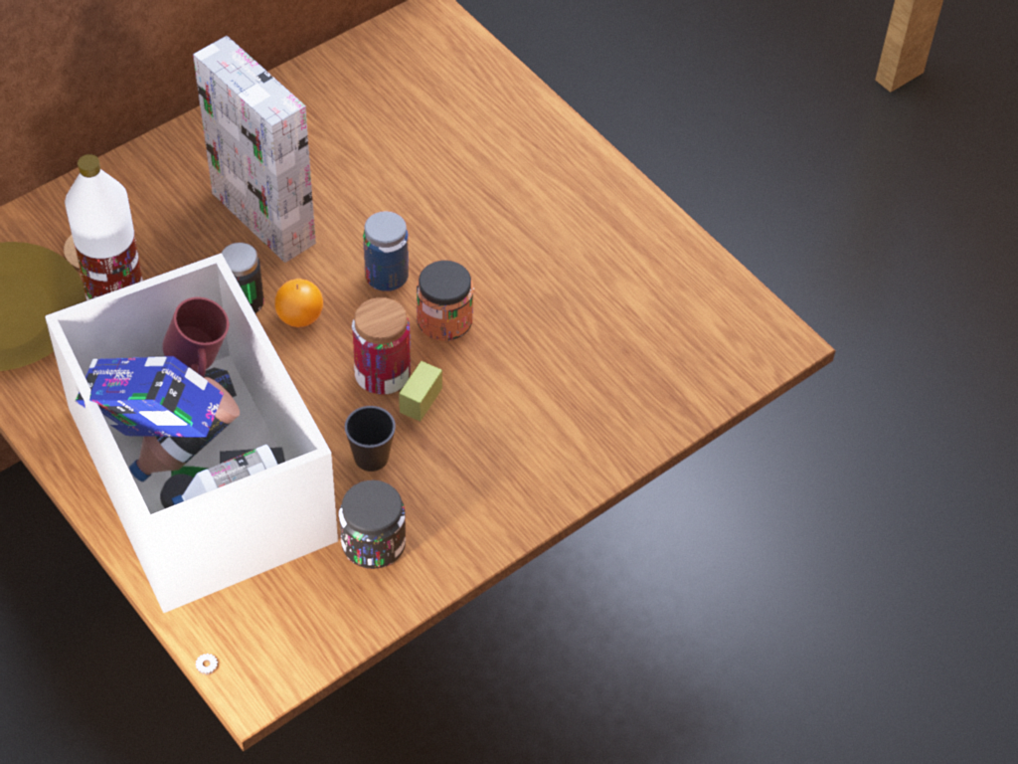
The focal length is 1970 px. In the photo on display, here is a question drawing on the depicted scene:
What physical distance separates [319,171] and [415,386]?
0.495 meters

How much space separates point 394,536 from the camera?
2.699 meters

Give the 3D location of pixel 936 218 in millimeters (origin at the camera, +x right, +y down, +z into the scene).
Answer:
(871, -333, 4020)

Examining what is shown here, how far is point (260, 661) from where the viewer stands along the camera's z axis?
8.727 ft

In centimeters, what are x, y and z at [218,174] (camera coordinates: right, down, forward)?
(-45.5, -32.4, 309.0)

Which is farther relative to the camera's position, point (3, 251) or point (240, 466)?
point (3, 251)

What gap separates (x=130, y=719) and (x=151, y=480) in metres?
0.650

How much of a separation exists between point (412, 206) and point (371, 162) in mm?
116

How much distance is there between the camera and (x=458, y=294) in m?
2.919

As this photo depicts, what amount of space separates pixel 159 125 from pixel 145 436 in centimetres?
73.5

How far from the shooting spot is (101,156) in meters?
3.196

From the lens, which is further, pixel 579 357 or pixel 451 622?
pixel 451 622

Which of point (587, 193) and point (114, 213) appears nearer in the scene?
point (114, 213)

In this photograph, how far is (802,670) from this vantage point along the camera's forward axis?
339.3 centimetres

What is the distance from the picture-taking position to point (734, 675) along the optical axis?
338.4 cm

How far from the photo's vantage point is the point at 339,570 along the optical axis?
2.748 m

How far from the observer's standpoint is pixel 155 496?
2.807m

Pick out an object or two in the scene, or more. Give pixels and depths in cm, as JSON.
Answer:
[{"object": "cup", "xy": [370, 437], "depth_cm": 286.3}, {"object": "box", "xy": [152, 396], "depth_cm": 255.7}]
